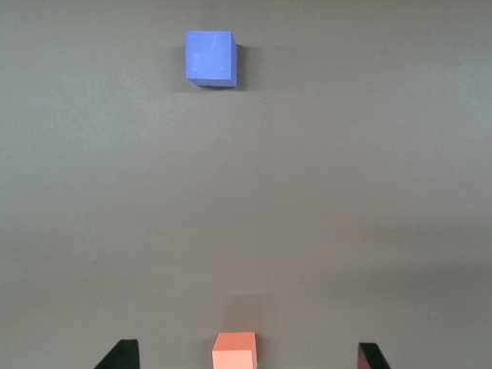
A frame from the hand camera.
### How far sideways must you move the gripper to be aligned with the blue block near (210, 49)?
Estimate: 0.070 m to the left.

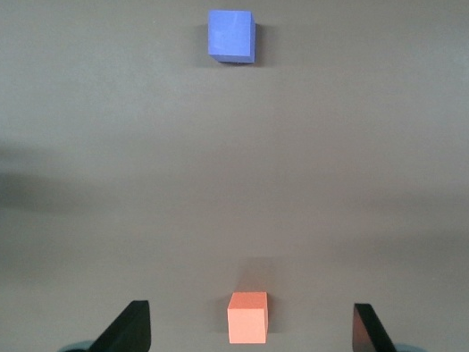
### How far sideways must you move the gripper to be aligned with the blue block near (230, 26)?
Estimate: 0.050 m to the left.

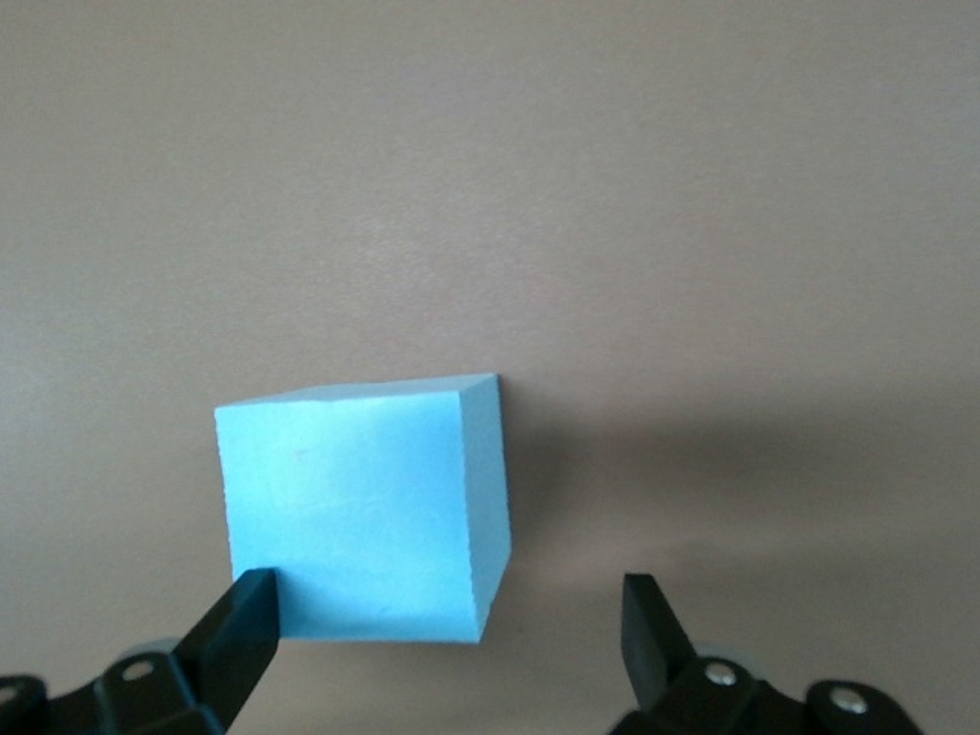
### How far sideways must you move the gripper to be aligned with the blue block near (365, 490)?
Estimate: 0.019 m to the left.

